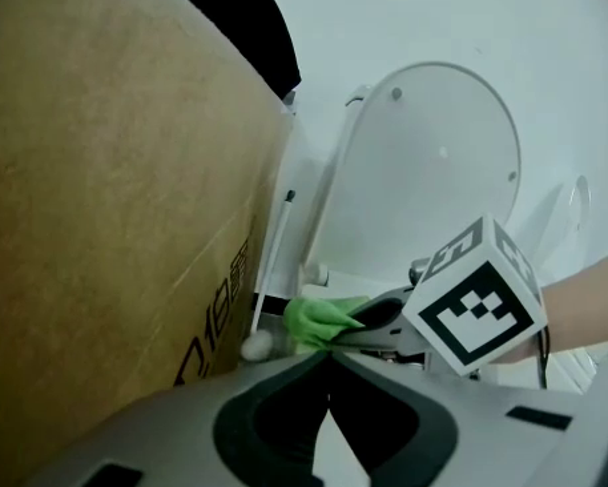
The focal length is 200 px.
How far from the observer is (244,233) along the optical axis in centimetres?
28.0

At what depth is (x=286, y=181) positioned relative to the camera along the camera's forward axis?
518 mm

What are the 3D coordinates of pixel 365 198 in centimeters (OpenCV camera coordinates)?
(9.0, -6.7, 28.6)

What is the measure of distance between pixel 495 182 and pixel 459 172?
0.294 ft

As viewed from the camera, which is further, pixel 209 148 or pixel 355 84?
pixel 355 84

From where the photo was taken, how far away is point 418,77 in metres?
0.210

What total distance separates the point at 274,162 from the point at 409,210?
261 millimetres

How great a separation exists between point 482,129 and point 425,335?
13.58 inches

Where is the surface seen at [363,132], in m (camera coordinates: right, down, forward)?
(0.078, -0.152, 0.246)

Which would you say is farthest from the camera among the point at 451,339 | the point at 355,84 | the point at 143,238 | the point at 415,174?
the point at 355,84

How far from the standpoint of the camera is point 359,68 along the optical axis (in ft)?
1.245

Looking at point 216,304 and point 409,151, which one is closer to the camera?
point 216,304

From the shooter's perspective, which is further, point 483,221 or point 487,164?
point 487,164

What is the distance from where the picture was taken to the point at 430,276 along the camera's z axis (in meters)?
0.121

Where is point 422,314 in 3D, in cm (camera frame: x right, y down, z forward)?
(7.2, 4.4, 10.7)

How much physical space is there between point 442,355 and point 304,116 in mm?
519

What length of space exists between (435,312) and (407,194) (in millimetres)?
230

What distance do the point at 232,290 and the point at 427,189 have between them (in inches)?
13.03

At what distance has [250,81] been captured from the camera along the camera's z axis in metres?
0.111

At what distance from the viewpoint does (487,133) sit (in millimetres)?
231

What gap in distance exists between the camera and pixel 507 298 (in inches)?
2.97

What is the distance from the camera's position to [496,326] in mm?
80

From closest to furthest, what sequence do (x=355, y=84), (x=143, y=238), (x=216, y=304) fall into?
(x=143, y=238), (x=216, y=304), (x=355, y=84)
